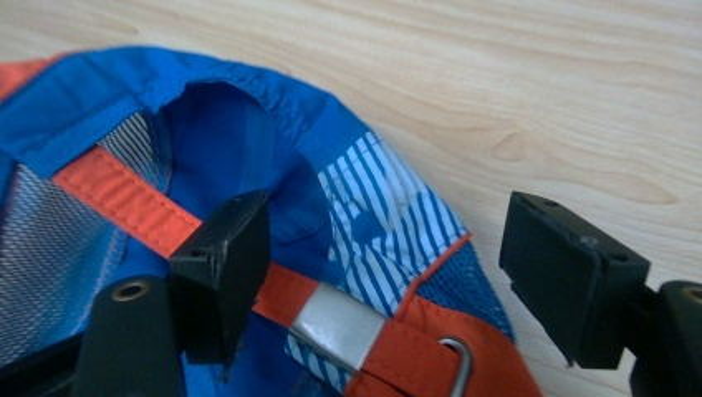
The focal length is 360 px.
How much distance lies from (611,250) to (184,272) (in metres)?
0.078

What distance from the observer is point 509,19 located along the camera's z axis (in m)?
0.175

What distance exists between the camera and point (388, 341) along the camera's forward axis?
8.6cm

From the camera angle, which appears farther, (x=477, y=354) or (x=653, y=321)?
(x=477, y=354)

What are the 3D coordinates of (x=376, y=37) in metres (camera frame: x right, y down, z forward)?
(0.013, -0.080, 0.179)

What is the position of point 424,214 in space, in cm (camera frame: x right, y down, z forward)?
(2.2, 0.5, 10.5)

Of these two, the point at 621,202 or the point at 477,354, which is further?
the point at 621,202

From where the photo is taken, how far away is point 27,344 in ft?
0.358

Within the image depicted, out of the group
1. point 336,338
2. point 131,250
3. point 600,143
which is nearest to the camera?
point 336,338

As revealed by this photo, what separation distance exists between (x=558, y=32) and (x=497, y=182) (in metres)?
0.088

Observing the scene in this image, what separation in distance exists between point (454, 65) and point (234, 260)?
0.140m

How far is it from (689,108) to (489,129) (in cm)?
7.9

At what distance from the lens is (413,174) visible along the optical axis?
4.34 inches

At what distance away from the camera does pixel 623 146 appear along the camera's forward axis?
5.49 inches

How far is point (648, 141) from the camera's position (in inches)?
5.49

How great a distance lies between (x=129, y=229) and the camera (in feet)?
0.283

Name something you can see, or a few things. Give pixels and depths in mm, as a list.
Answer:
- metal clasp (335, 325): 89 mm
- orange strap (125, 202): 95 mm

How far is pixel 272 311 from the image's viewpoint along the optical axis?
8.6 centimetres
